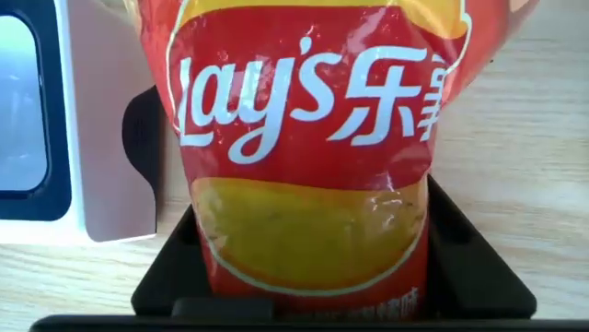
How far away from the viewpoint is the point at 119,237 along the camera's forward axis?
13.8 centimetres

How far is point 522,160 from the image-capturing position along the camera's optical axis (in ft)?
0.430

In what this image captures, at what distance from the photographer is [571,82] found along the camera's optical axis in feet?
0.420

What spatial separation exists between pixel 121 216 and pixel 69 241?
0.022m

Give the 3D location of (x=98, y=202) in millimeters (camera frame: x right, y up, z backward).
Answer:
(-83, -15, -126)

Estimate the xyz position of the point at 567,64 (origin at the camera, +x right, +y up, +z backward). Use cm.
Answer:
(11.7, 4.4, -12.8)

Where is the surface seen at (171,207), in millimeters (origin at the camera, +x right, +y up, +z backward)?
(-70, -23, -170)

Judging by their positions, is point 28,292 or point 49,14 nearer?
point 49,14

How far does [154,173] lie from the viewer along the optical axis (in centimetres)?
16.8

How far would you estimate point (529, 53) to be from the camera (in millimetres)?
130

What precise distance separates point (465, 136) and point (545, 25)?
5.8 cm

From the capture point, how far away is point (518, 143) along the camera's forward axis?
5.16 inches

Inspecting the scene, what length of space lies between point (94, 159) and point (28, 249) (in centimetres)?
11.1

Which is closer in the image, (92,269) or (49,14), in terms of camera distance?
(49,14)

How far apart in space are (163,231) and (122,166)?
4.9 cm

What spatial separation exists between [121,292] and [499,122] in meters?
0.215

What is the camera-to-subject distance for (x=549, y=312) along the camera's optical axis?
0.438ft

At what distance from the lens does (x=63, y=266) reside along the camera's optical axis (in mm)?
177

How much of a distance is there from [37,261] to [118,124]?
0.117 metres

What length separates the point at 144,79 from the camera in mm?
151
